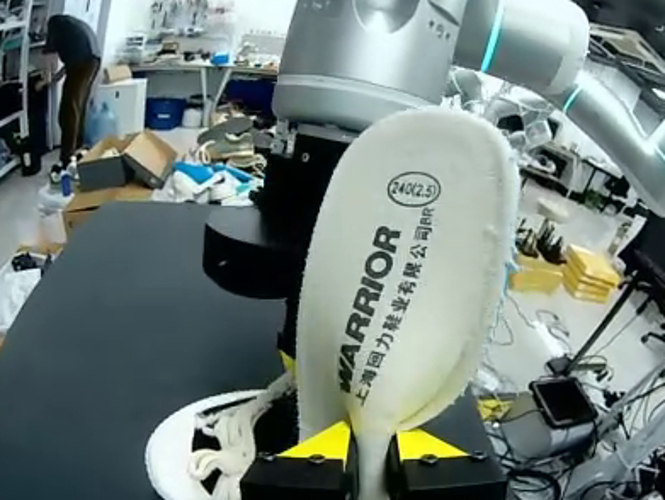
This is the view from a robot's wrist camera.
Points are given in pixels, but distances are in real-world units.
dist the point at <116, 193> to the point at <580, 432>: 1.91 meters.
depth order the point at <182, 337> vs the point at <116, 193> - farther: The point at <116, 193>.
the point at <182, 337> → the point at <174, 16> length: 4.91 meters.
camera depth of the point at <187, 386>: 0.38 meters.
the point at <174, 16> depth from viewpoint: 3.63 meters.
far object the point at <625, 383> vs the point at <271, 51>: The point at <271, 51>.
